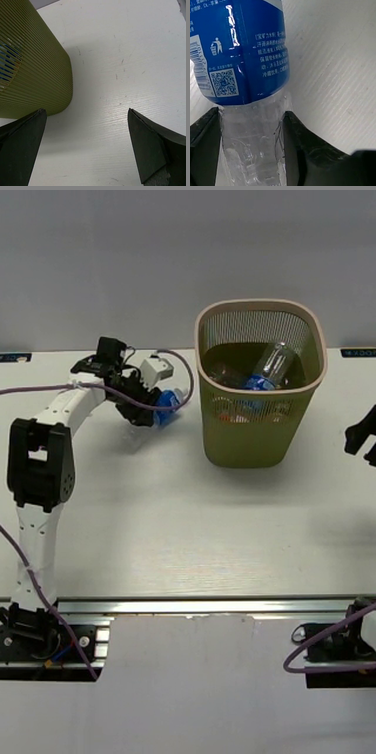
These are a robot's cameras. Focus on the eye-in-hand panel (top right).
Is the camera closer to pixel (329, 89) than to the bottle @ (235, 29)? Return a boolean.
False
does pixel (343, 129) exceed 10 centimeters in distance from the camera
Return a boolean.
True
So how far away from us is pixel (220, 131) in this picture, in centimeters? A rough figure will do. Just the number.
15
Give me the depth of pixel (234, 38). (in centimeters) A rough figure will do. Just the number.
10
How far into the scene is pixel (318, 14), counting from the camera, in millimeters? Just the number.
176
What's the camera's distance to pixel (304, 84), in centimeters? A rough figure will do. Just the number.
19
